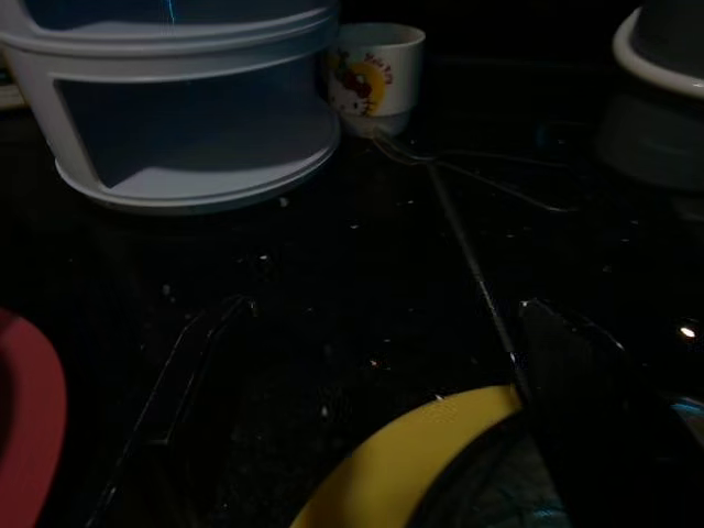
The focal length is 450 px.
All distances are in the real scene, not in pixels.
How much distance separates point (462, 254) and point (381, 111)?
0.526 feet

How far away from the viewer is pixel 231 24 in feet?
0.837

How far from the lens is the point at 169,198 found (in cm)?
30.1

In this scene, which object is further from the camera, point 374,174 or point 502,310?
point 374,174

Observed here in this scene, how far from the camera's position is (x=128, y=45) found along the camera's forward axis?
241 millimetres

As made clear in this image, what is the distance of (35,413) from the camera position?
0.593 ft

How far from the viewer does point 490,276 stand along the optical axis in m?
0.265

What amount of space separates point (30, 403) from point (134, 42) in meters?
0.186

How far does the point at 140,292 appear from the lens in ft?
0.841

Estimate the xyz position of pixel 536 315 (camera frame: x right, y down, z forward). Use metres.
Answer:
(0.038, 0.012, 0.095)

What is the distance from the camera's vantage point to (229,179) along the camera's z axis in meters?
0.312

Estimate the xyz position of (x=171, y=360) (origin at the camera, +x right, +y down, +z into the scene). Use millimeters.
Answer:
(-31, 17, 76)

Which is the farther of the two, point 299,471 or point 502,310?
point 502,310

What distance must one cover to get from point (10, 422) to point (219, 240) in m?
0.147

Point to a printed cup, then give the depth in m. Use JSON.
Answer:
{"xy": [376, 72], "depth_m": 0.358}

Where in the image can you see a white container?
[188,110]

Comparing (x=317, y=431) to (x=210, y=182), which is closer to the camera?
(x=317, y=431)

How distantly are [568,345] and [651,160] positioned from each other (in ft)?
1.057

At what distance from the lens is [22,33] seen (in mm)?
244
